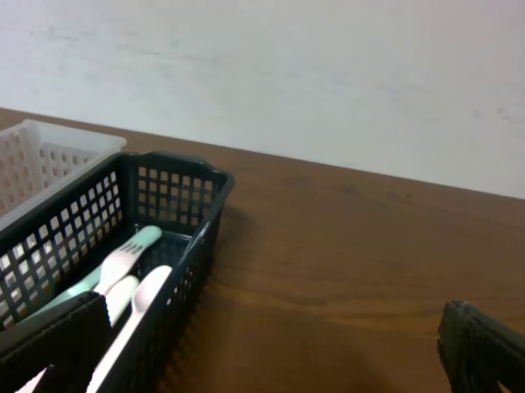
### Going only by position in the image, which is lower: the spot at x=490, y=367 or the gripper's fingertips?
the spot at x=490, y=367

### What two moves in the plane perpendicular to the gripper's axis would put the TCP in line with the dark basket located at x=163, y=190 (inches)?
left: 4.5 in and down: 3.2 in

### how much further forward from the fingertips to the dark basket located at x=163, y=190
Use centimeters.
about 27.0 cm

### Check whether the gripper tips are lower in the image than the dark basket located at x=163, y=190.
yes

